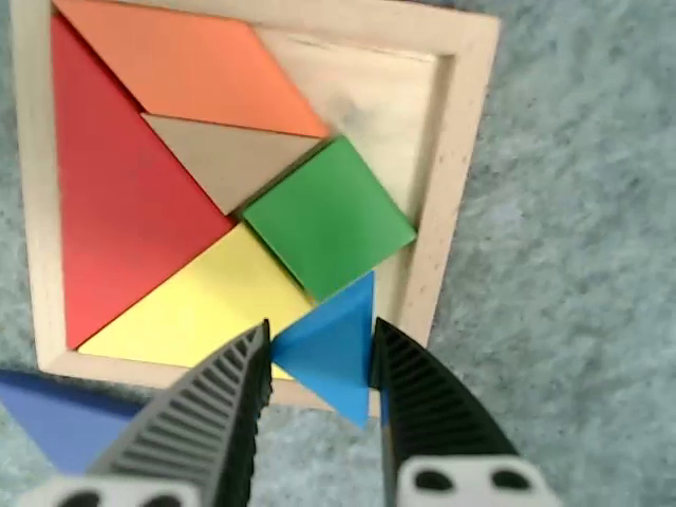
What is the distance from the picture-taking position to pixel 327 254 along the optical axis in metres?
0.128

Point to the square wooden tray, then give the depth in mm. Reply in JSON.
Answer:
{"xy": [465, 158], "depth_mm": 119}

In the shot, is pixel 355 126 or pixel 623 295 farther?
pixel 623 295

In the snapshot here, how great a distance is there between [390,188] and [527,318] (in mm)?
63

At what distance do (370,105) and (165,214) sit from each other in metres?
0.061

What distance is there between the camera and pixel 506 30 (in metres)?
0.113

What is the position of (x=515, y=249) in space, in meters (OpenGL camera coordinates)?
(0.054, -0.001, -0.137)

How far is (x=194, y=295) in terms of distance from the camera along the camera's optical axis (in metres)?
0.138

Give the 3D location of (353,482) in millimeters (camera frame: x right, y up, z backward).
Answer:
(10, -90, -186)

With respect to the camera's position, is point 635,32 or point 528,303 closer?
point 635,32

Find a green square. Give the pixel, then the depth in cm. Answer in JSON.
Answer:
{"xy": [326, 216], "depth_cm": 12.4}

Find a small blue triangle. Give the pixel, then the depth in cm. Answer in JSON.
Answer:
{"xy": [333, 339], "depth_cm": 11.1}

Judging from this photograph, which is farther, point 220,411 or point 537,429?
point 537,429

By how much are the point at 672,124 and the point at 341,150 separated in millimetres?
86

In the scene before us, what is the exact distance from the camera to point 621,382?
0.162m

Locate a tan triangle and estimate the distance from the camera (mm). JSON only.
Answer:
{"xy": [228, 158], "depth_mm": 121}

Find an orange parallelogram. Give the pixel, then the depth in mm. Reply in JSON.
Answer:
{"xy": [202, 64], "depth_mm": 110}

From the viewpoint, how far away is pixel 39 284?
5.36 inches

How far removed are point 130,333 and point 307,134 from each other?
0.262 ft

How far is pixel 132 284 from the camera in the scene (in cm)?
13.7

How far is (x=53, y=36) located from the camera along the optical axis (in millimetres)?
108

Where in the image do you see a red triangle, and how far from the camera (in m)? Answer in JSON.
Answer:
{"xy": [116, 201], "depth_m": 0.127}

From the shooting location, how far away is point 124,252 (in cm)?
13.3
